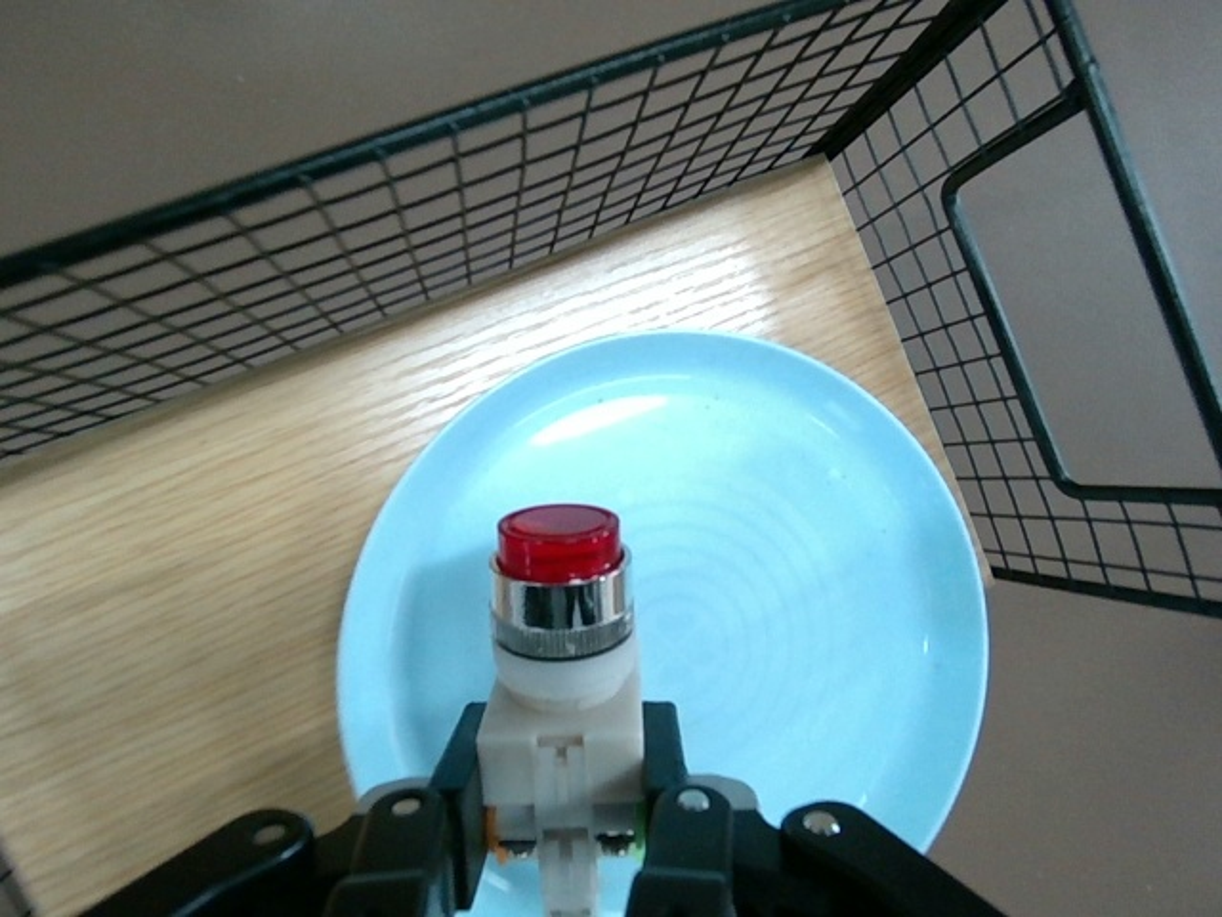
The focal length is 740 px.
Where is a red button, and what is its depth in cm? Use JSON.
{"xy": [558, 543], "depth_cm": 13.3}
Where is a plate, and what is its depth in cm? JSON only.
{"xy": [808, 574], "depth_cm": 24.9}
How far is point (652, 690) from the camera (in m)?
0.246
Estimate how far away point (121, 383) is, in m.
0.249
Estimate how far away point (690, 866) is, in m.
0.096
